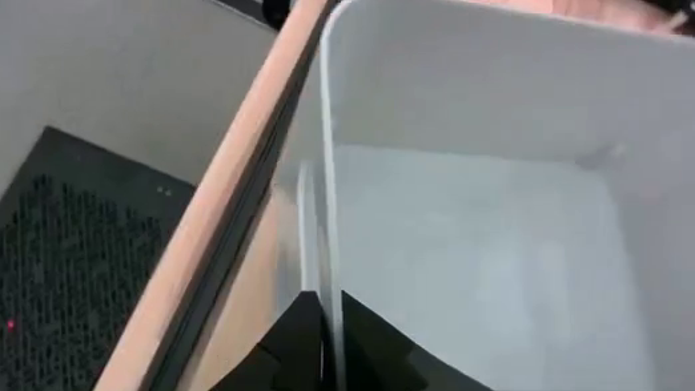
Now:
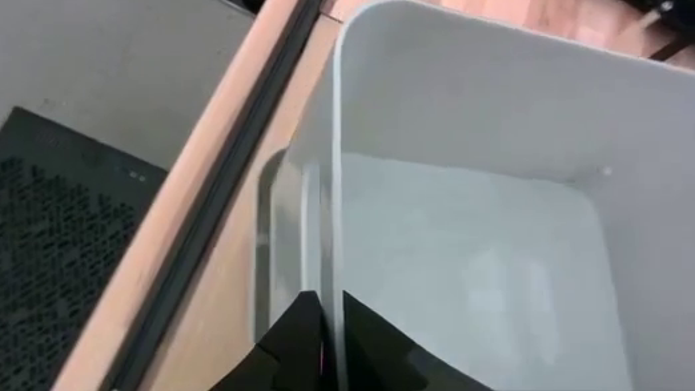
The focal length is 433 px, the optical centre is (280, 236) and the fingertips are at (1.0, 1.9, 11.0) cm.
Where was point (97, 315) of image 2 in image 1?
[131, 328]
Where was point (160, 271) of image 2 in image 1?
[191, 283]
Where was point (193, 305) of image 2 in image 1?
[224, 315]
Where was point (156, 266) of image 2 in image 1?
[187, 278]
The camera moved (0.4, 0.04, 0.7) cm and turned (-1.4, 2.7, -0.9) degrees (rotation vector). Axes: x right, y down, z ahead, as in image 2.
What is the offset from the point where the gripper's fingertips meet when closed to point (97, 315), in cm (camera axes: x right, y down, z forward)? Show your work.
In image 1: (131, 328)
Lens distortion: small, but the point shifts too little to triangulate reliably
Depth ≈ 26.9 cm
Right of the camera ≈ -11.5 cm
Down from the camera ≈ 5.0 cm
From the fingertips = (right, down, depth) − fingertips = (-11.5, 5.0, 26.9) − (1.0, 1.9, 11.0) = (-12.5, 3.1, 15.9) cm
Between the fingers? no
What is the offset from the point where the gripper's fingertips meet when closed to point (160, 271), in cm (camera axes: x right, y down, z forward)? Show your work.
In image 1: (191, 283)
Lens distortion: small
Without the rotation = (191, 283) rotated by (1.4, -2.7, 0.9) degrees = (169, 271)
Disparity in x = 169 − 160 = 9 px, too small to triangulate
Depth ≈ 26.9 cm
Right of the camera = (x − centre x) × depth / focal length = (160 − 280) × 26.9 / 433 = -7.5 cm
Down from the camera = (y − centre y) × depth / focal length = (271 − 236) × 26.9 / 433 = 2.2 cm
From the fingertips = (right, down, depth) − fingertips = (-7.5, 2.2, 26.9) − (1.0, 1.9, 11.0) = (-8.5, 0.3, 15.9) cm
Between the fingers? no
